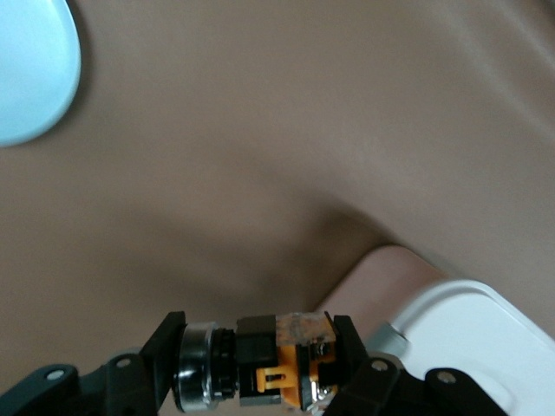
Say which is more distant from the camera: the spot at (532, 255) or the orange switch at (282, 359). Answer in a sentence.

Of the spot at (532, 255) and the orange switch at (282, 359), the one sitting further away is the spot at (532, 255).

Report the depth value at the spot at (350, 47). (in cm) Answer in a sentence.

Relative to the camera, the spot at (350, 47) sits at a depth of 36 cm.

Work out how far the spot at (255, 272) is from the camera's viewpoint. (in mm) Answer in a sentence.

The spot at (255, 272) has a depth from the camera of 428 mm.

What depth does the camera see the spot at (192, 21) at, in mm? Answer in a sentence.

The depth of the spot at (192, 21) is 322 mm.

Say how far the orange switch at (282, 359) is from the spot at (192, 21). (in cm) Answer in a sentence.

The actual distance between the orange switch at (282, 359) and the spot at (192, 21) is close to 32 cm.

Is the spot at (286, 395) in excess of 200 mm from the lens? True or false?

False

